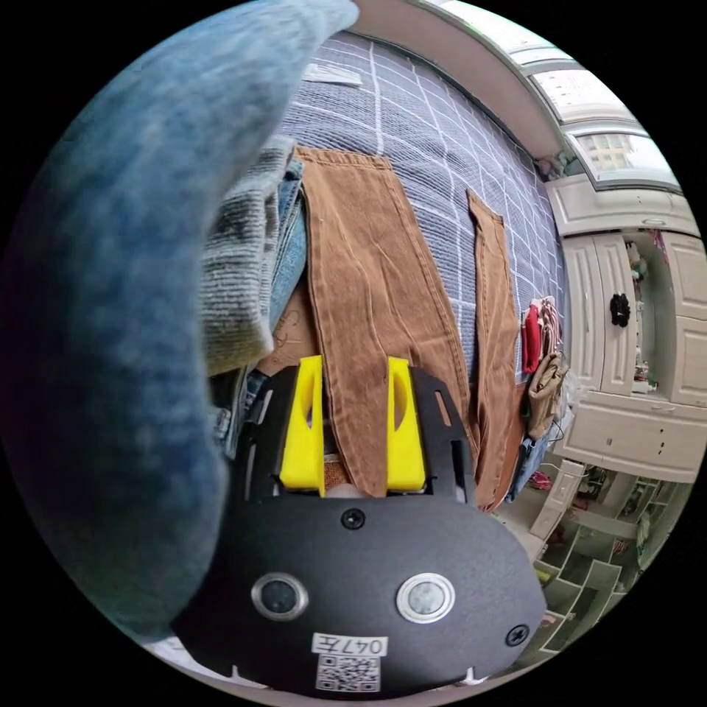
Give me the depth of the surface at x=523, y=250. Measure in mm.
932 mm.
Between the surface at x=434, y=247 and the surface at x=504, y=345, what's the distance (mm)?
556 mm.
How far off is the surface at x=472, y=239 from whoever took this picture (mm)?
619 mm.
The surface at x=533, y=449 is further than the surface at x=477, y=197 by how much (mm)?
451 mm.
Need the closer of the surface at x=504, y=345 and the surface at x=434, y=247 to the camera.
The surface at x=434, y=247.
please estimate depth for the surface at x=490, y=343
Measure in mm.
706 mm.
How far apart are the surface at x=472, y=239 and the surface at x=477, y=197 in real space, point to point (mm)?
289 mm.
